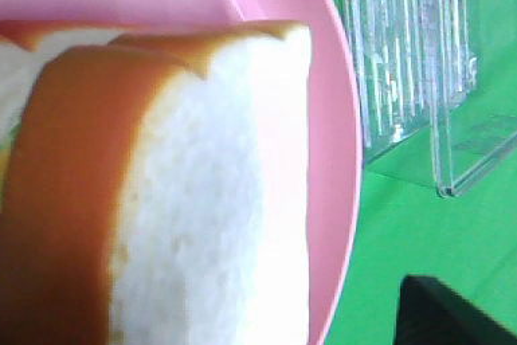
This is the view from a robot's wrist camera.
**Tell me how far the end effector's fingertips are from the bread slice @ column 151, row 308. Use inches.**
Measured from the fingertips, the bread slice @ column 151, row 308 is 0.9 in away.

